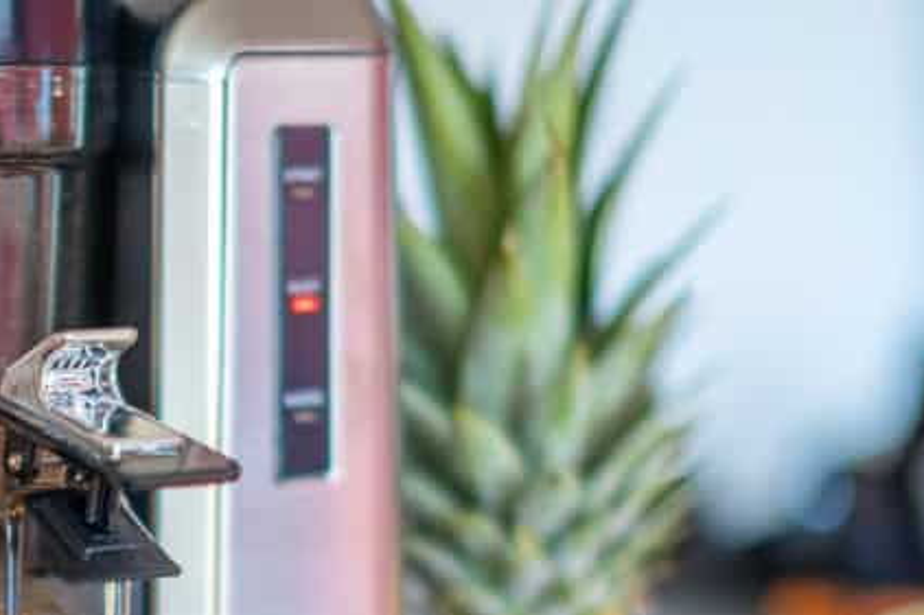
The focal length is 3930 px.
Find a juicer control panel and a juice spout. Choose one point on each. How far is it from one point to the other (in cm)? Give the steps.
Juicer control panel: pixel (305, 300), depth ≈ 92.4 cm
Juice spout: pixel (49, 506), depth ≈ 83.4 cm
Offset in the image plane ≈ 8.3 cm
Depth offset = 92.4 − 83.4 = 9.0 cm
Total distance = √(offset in the image plane² + depth offset²) = √(8.3² + 9.0²) = 12.2 cm
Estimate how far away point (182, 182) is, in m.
0.906
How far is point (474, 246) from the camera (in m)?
1.126
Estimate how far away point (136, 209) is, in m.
0.912
